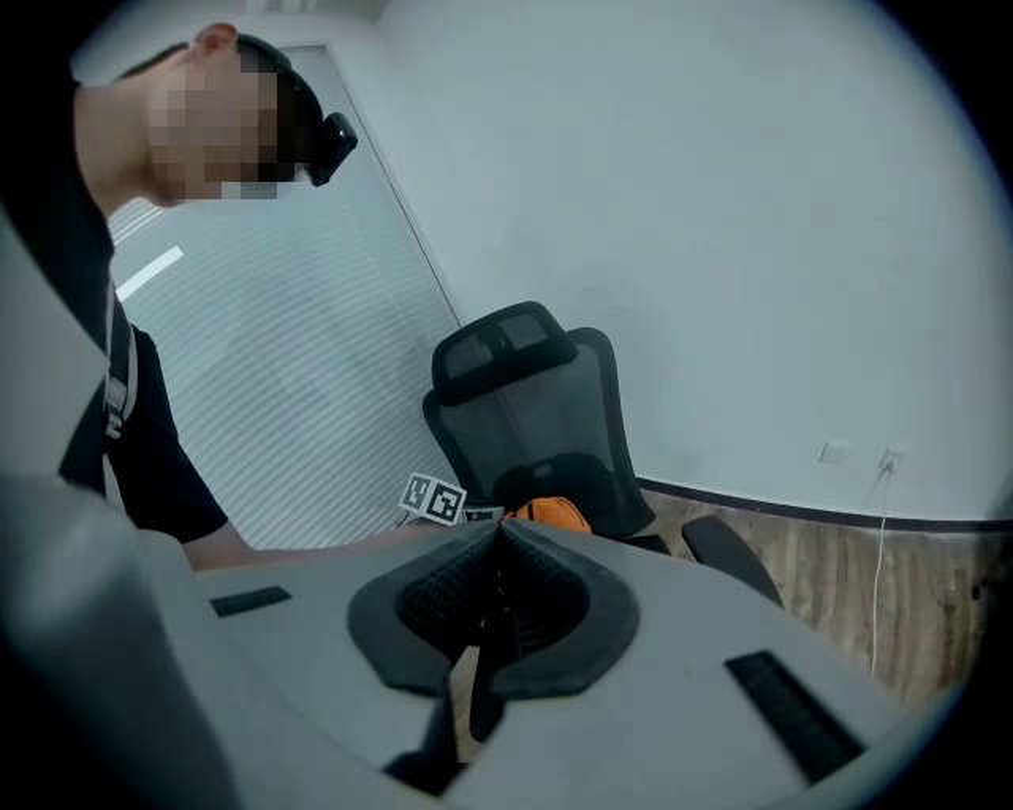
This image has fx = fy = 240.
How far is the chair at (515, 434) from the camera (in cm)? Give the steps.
Physical span: about 47.9 cm
Edges: (444, 452), (621, 408)
Span in pixels = sqrt((621 - 444)^2 + (452 - 408)^2) = 182 px
Depth = focal length * physical span / span in pixels = 240 * 47.9 / 182 = 63.2 cm
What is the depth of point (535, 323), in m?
0.519
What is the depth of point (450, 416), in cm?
64.2
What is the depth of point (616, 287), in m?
0.602
